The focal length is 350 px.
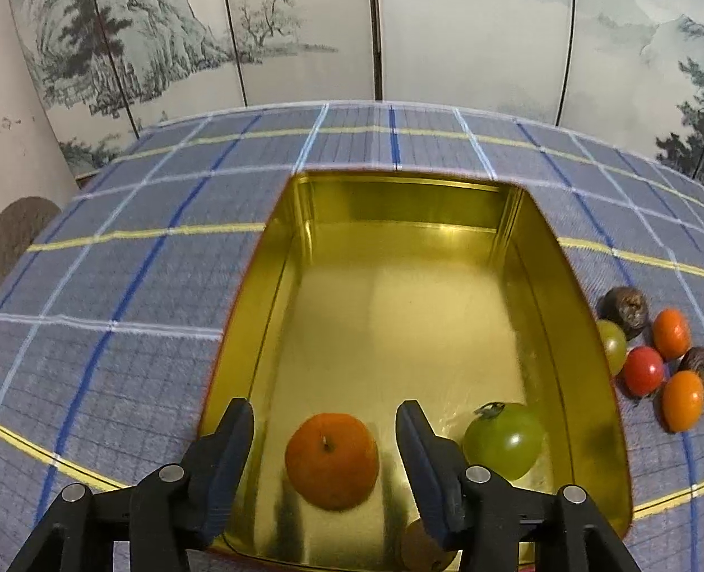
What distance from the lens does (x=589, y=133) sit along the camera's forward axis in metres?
0.721

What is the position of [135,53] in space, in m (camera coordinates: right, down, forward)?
(-0.723, -0.851, 0.827)

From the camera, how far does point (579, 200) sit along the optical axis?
12.27 inches

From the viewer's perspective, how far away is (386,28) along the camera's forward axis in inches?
25.84

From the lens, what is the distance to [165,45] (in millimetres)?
828

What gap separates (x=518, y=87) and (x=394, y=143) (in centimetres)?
60.9

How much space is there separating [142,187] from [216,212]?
15.1 cm

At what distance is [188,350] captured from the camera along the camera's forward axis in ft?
0.636

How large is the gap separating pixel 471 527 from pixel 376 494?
0.088 meters

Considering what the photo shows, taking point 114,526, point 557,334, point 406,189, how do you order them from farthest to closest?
point 406,189 → point 557,334 → point 114,526

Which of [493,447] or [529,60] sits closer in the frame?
[493,447]

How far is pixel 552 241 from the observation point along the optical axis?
0.617 feet

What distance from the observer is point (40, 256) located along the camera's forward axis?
279 mm

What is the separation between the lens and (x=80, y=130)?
1.032 metres

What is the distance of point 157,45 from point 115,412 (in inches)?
48.58

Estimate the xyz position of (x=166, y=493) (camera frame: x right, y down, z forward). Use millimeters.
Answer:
(-42, 47, 59)

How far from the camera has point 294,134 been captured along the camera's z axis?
1.379 ft

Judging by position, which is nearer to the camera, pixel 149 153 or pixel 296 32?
pixel 149 153

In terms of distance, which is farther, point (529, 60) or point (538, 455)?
point (529, 60)

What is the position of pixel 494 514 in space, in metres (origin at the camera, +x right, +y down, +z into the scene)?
(0.033, 0.049, 0.059)

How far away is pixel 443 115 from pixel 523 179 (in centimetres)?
20.3

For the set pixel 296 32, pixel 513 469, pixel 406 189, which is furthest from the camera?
pixel 296 32

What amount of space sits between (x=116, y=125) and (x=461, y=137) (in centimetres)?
132.8
